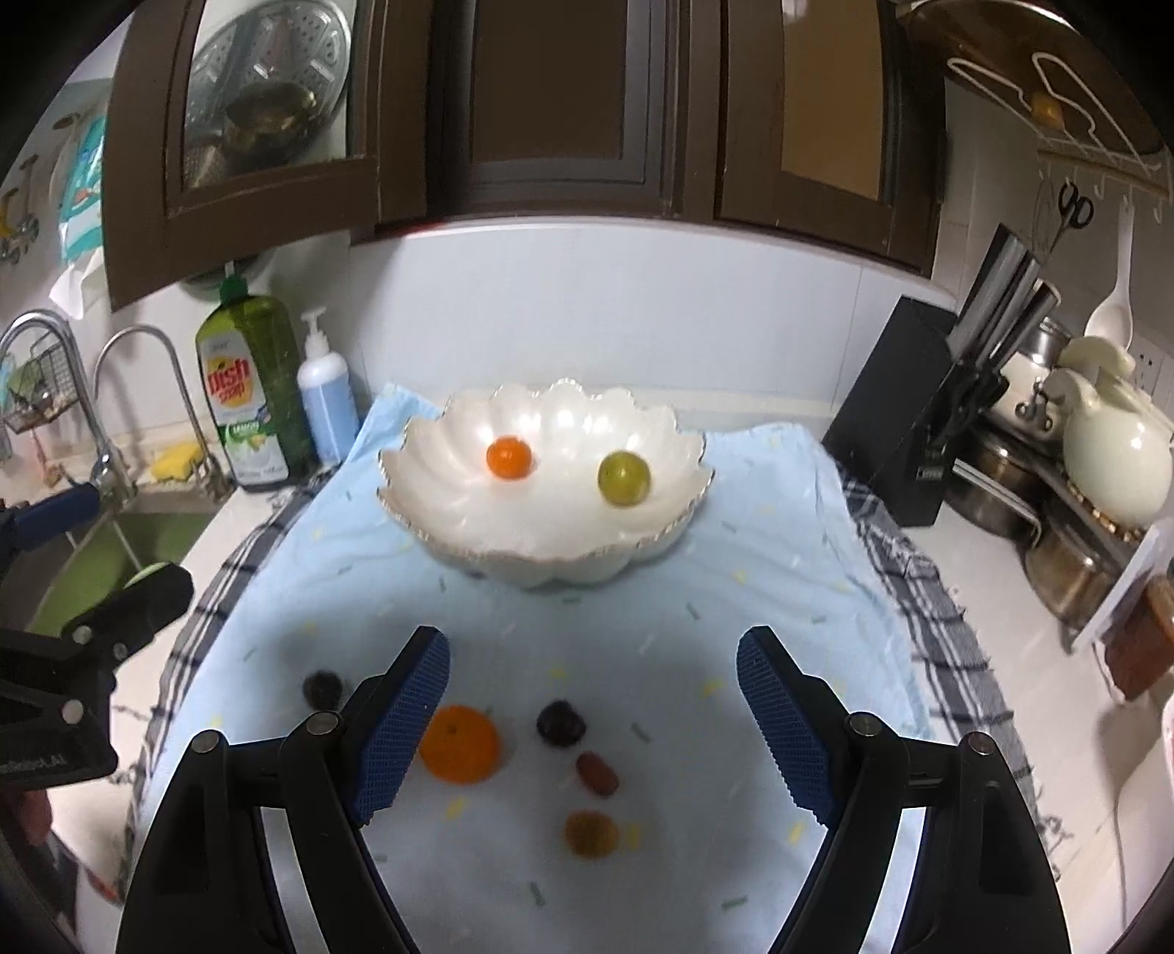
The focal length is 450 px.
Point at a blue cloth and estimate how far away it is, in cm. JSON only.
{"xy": [771, 558], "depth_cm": 36.9}
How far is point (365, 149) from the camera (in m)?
0.288
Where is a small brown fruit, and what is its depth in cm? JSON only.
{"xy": [591, 834], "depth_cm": 17.9}
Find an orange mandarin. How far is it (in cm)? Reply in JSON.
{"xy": [461, 743], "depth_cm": 20.5}
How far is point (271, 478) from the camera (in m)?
0.419
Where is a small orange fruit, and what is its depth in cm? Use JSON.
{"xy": [508, 457], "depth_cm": 43.0}
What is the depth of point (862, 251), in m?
0.463
